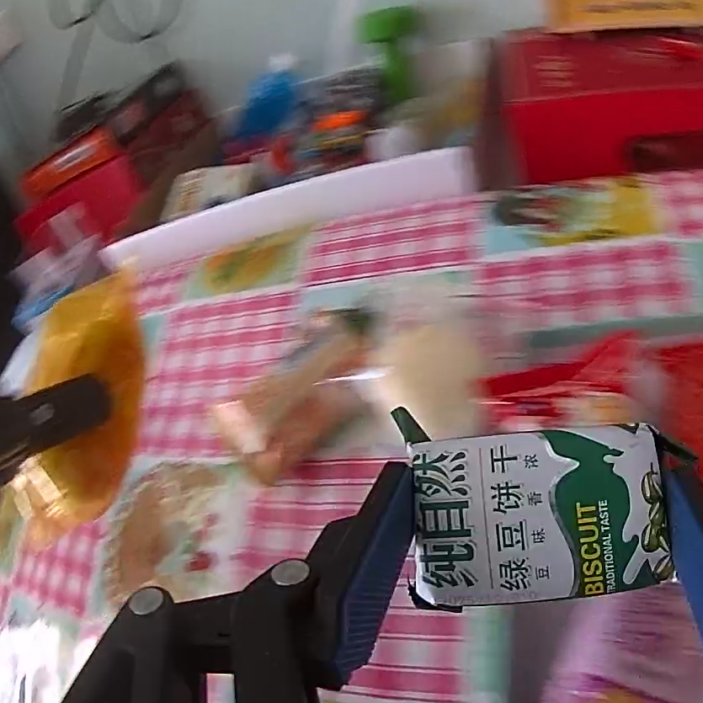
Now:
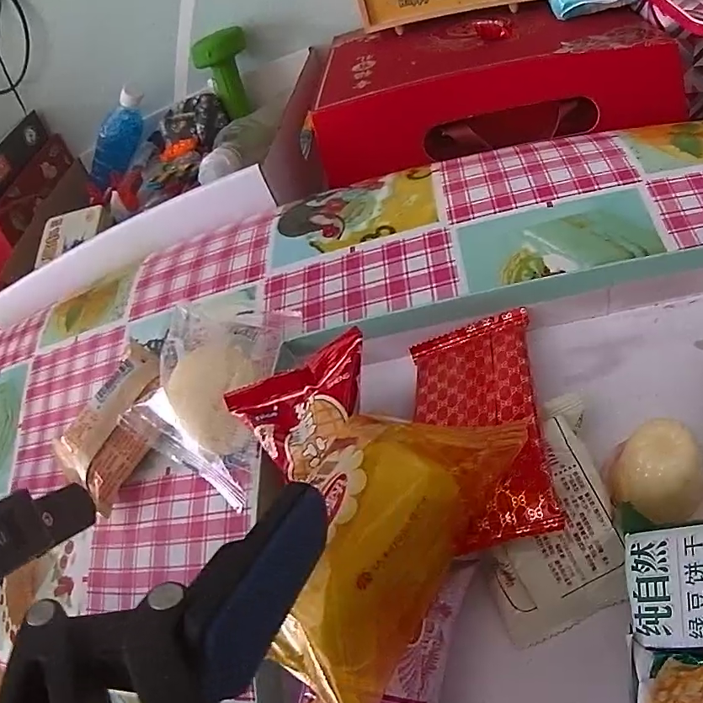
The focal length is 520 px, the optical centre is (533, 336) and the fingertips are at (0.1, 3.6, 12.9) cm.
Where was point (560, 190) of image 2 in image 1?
out of view
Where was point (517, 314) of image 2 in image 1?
out of view
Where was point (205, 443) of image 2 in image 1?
[433, 427]
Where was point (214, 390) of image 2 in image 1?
[452, 373]
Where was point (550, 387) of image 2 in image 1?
out of view
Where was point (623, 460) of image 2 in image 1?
out of view
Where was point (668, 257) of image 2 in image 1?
out of view
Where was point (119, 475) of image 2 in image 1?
[298, 449]
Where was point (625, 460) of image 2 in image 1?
out of view
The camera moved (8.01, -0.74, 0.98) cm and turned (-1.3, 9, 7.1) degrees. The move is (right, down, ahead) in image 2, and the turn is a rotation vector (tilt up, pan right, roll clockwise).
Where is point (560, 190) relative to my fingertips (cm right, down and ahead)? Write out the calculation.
Match in image 1: out of view, so can't triangulate
Depth ≈ 31.1 cm
Right of the camera ≈ 1.6 cm
Down from the camera ≈ -9.0 cm
Offset = (right, down, depth) − fingertips = (1.6, -9.0, 31.1) − (0.1, 3.6, 12.9) = (1.5, -12.6, 18.2) cm
Between the fingers? no
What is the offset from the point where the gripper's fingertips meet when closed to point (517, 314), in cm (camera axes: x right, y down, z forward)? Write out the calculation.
Match in image 1: out of view, so can't triangulate
Depth ≈ 24.7 cm
Right of the camera = (x − centre x) × depth / focal length = (517 − 533) × 24.7 / 520 = -0.8 cm
Down from the camera = (y − centre y) × depth / focal length = (314 − 336) × 24.7 / 520 = -1.0 cm
Offset = (right, down, depth) − fingertips = (-0.8, -1.0, 24.7) − (0.1, 3.6, 12.9) = (-0.9, -4.6, 11.8) cm
Between the fingers? no
